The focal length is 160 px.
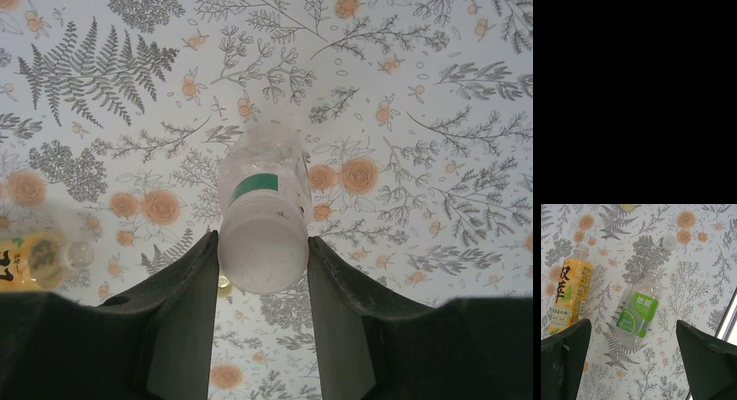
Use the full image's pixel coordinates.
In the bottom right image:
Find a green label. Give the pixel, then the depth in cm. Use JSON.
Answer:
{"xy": [639, 312], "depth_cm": 28.2}

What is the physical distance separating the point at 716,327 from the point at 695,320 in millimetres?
40

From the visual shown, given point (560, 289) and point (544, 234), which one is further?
point (544, 234)

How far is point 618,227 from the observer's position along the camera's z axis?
14.79 inches

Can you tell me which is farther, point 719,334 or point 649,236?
point 649,236

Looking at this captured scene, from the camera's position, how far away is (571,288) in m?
0.305

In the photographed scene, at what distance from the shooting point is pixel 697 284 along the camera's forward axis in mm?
331

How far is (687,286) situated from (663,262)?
72 mm

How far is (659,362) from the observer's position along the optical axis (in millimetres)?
319

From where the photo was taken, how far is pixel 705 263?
33.5 cm

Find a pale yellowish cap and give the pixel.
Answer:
(626,206)

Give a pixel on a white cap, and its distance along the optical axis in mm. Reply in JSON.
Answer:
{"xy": [668, 242], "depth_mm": 352}

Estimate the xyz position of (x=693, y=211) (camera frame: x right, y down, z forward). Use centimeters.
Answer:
(12.0, -19.9, 35.5)

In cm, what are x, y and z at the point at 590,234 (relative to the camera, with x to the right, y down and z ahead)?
(-11.9, -16.5, 38.4)

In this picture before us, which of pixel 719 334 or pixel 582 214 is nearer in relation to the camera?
pixel 719 334

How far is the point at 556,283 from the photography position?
0.378 metres

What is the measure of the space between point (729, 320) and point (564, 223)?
44.5 centimetres

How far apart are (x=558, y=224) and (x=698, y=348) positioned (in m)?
0.450

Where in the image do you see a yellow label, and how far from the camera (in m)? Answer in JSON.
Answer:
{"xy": [569, 300], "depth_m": 0.302}

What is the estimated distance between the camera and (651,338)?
12.94 inches

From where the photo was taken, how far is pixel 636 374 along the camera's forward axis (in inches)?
12.69
